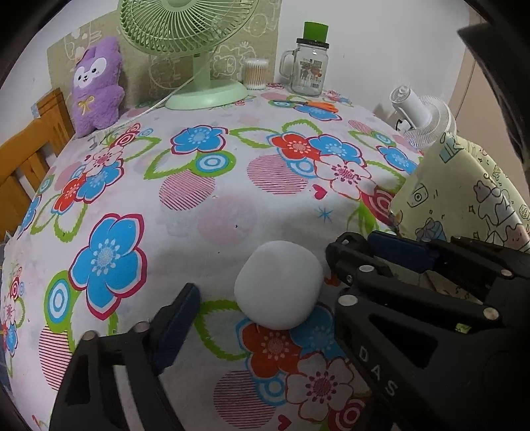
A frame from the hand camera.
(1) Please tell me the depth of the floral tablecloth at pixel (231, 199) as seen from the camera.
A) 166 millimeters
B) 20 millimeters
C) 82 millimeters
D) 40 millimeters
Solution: A
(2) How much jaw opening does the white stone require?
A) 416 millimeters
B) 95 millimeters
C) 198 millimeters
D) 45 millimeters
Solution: D
